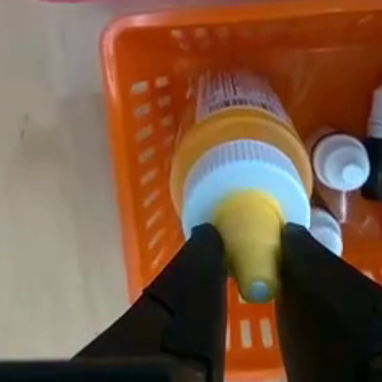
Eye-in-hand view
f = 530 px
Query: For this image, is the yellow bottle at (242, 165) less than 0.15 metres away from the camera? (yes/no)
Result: yes
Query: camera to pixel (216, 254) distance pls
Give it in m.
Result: 0.092 metres
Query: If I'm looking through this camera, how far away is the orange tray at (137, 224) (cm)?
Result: 16.2 centimetres
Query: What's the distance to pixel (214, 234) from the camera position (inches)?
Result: 4.0 inches
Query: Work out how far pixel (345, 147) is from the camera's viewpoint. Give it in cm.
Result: 17.5 centimetres
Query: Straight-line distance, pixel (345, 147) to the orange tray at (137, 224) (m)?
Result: 0.072 metres
